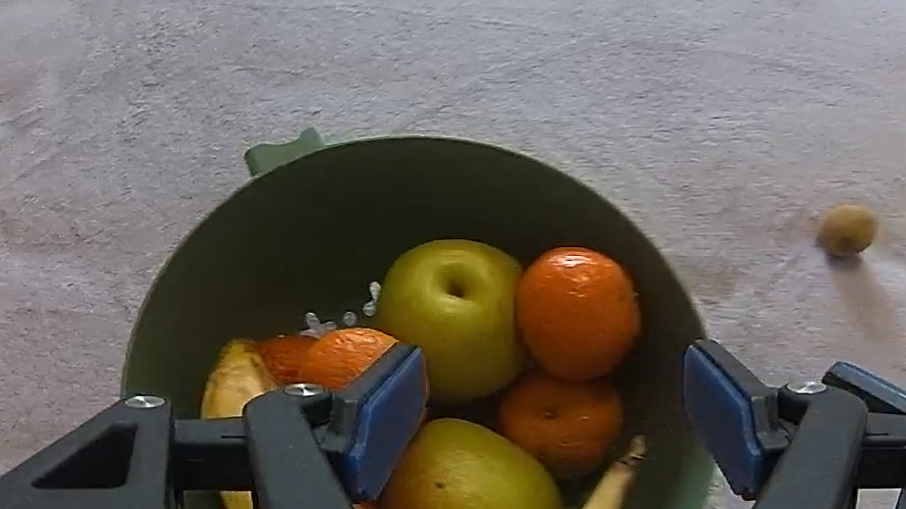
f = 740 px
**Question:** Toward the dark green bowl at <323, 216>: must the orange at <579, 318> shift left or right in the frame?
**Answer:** left

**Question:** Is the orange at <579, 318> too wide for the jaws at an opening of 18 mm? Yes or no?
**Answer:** yes

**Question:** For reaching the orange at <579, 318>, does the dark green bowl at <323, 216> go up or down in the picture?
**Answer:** down

